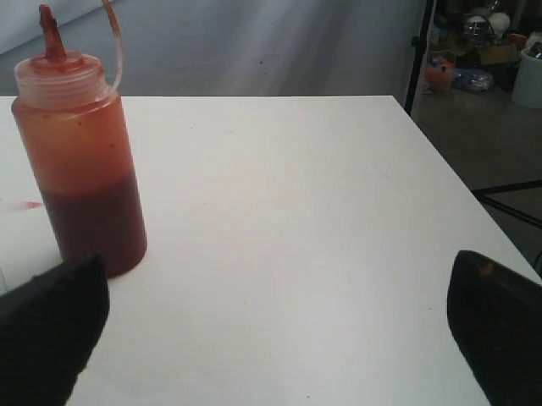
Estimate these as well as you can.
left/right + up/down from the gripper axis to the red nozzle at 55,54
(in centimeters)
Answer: 14.0 cm left and 5.8 cm up.
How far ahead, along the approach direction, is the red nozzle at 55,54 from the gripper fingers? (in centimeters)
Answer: 18.9 cm.
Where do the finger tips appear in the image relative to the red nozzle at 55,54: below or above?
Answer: Below.
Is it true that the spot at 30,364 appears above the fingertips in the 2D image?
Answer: No.
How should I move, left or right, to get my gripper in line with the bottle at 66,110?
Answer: Left.
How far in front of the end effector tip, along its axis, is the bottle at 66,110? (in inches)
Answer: 6.8 in.
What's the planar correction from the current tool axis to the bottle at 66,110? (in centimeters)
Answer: 13.1 cm left and 2.5 cm up.
